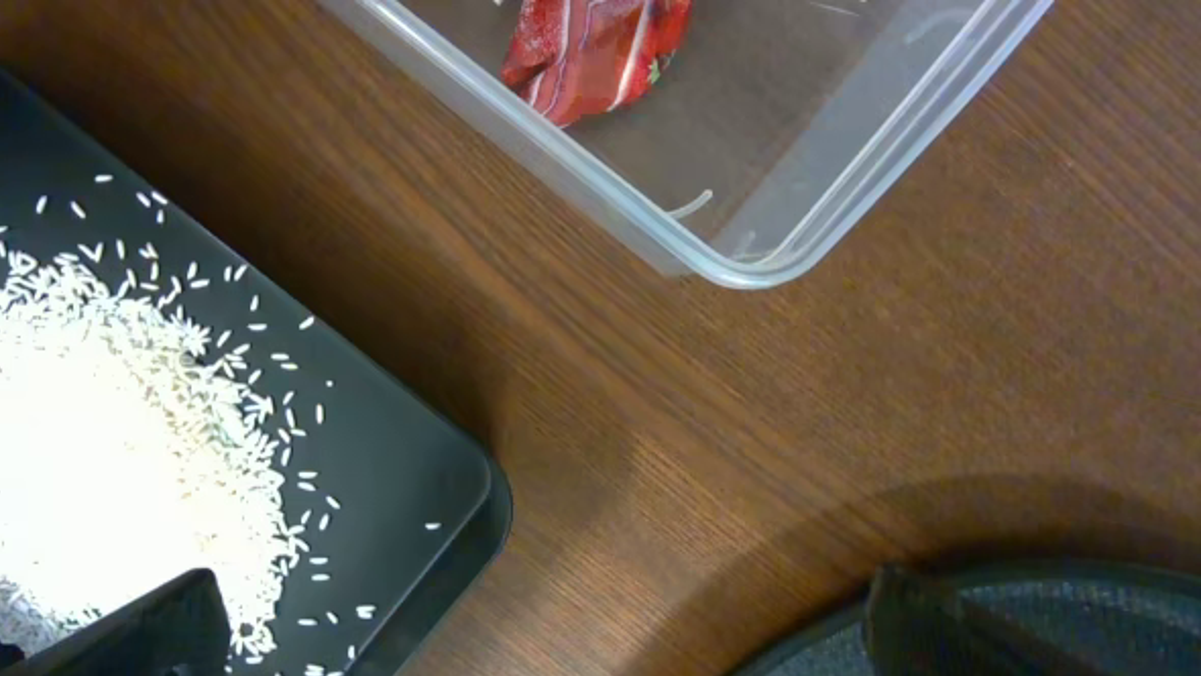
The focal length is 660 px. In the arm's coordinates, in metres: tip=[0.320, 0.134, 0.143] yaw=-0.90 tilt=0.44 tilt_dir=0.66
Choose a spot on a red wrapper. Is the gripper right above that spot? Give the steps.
Red wrapper: at (593, 47)
Where the gripper would land: (548, 451)
Gap right in the picture ≈ 0.013 m
Gap up in the picture ≈ 0.137 m
Picture right, in the arm's axes = (cos(yaw), sin(yaw)) = (cos(-0.90), sin(-0.90)) = (0.622, -0.783)
Picture up, in the arm's axes = (-sin(yaw), cos(yaw)) = (0.783, 0.622)
Move = gap right × picture right + gap up × picture up = 0.013 × (0.622, -0.783) + 0.137 × (0.783, 0.622) = (0.115, 0.075) m
Goal = tip + move = (0.320, 0.134) + (0.115, 0.075) = (0.435, 0.209) m
Length of the move = √(0.115² + 0.075²) = 0.137 m
Lined up (within 0.02 m)? 0.137 ≥ 0.02, so no
